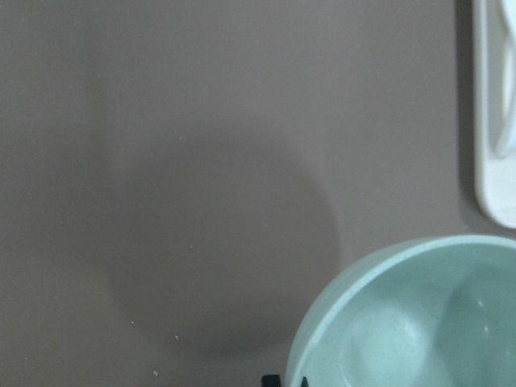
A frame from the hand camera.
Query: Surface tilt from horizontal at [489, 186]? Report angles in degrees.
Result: Approx. 3 deg
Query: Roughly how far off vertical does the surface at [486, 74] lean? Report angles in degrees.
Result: Approx. 56 deg
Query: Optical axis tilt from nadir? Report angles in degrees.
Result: Approx. 13 deg
